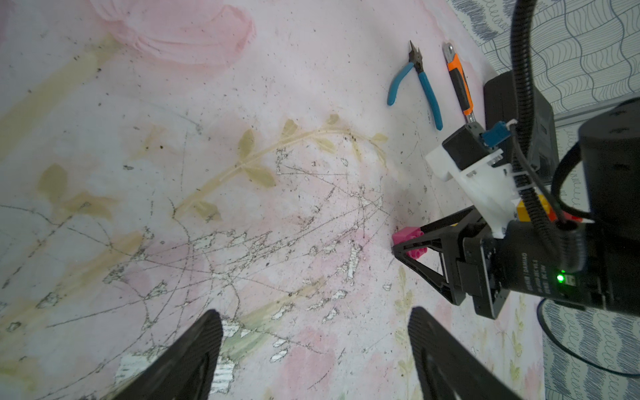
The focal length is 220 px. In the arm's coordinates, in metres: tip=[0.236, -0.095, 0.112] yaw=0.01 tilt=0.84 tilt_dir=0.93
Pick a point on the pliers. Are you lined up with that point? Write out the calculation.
Pliers: at (414, 54)
Spot straight below the gripper: (245, 282)
Error right in the picture ≈ 0.229 m
Error up in the picture ≈ 0.279 m
Picture right, in the arm's axes = (cos(yaw), sin(yaw)) = (cos(0.01), sin(0.01)) = (1.000, 0.010)
Picture up, in the arm's axes = (-sin(yaw), cos(yaw)) = (-0.010, 1.000)
Move = error right · picture right + error up · picture up = 0.229 · (1.000, 0.010) + 0.279 · (-0.010, 1.000) = (0.226, 0.281) m
Goal = tip + move = (0.236, -0.095) + (0.226, 0.281) = (0.462, 0.186) m
Length of the move = √(0.226² + 0.281²) = 0.361 m
Lined up (within 0.02 m)? 0.361 ≥ 0.02, so no
